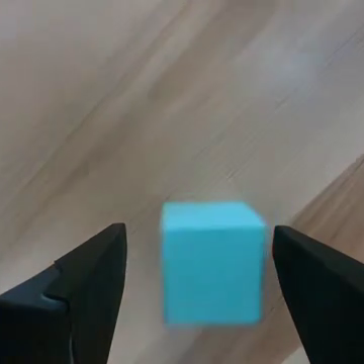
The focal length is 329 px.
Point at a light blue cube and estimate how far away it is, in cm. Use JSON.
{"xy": [215, 260], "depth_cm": 9.1}
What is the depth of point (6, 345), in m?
0.043
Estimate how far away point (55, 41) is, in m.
0.105
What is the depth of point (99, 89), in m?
0.108
